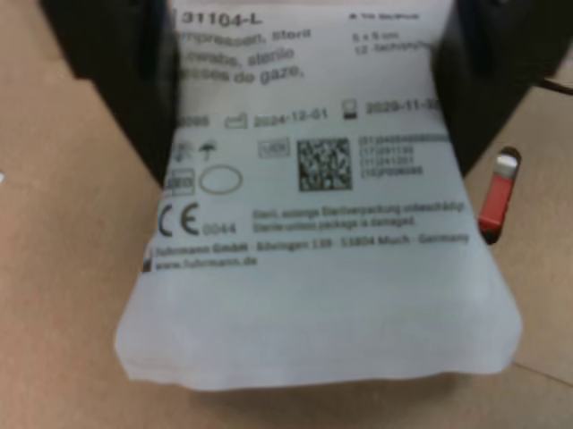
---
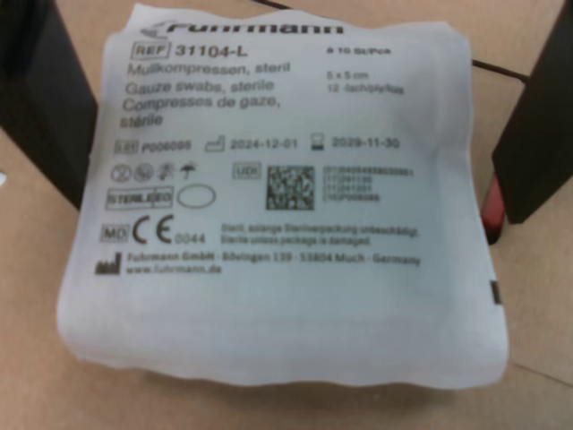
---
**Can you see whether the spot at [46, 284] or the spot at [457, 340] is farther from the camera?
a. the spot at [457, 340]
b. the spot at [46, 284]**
b

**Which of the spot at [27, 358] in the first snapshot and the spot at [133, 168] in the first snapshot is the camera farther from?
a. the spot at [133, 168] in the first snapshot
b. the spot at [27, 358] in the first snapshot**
a

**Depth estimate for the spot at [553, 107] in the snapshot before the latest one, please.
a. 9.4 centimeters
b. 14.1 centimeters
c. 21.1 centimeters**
b

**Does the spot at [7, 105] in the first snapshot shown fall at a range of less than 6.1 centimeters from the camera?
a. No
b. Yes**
a

